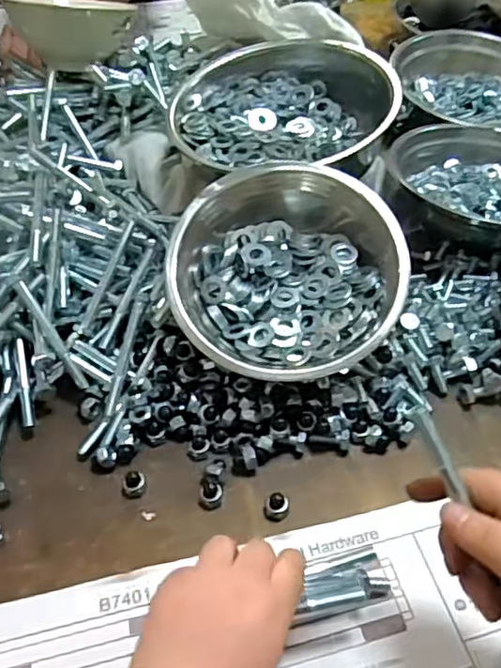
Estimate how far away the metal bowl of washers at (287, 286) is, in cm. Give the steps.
Opposite edges: (164, 272), (411, 272)
Physical span ≈ 20.6 cm
Apparent span = 411 - 164 = 247 px
Focal length ≈ 610 px
Depth = focal length * physical span / apparent span = 610 * 20.6 / 247 = 50.9 cm
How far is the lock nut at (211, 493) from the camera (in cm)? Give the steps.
Opposite edges: (210, 477), (210, 510)
Physical span ≈ 2.4 cm
Apparent span = 510 - 477 = 33 px
Depth = focal length * physical span / apparent span = 610 * 2.4 / 33 = 44.4 cm
